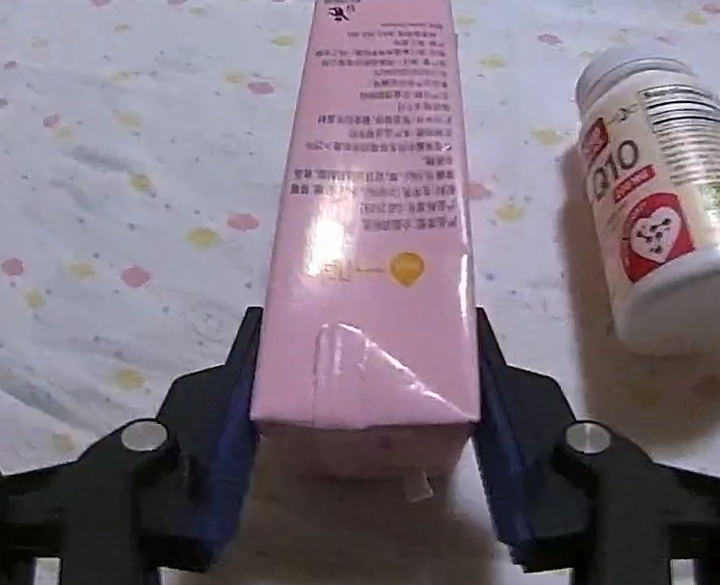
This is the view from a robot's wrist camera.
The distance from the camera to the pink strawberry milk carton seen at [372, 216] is 0.116 metres.
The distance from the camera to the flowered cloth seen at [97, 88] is 0.219 metres.
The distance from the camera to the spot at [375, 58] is 0.138 metres.
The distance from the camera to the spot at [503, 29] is 0.214 metres.
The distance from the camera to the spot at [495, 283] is 0.162 metres.
